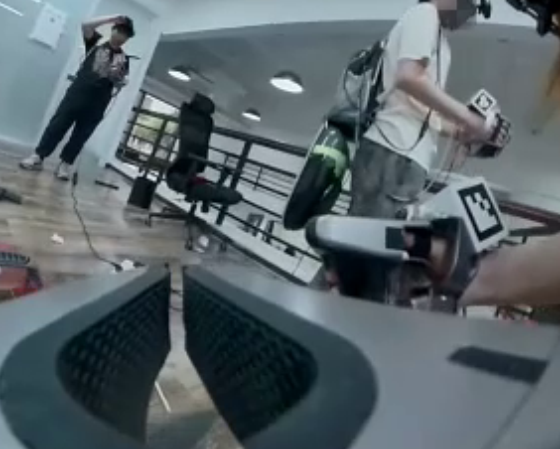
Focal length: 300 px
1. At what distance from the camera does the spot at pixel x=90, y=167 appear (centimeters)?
325
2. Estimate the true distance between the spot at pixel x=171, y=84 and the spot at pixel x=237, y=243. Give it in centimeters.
520
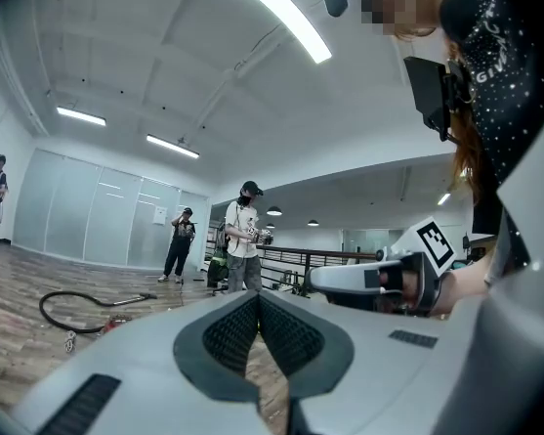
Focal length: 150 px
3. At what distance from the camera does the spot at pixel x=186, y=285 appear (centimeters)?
263
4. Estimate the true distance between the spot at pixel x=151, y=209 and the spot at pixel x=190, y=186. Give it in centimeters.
140
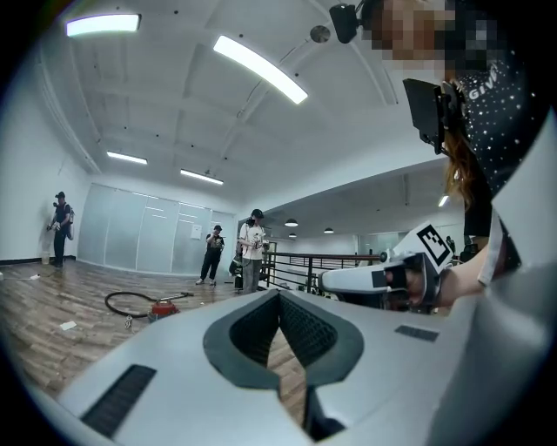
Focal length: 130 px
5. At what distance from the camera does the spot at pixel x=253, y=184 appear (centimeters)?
488
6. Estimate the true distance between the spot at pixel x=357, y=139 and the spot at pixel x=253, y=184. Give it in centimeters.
375
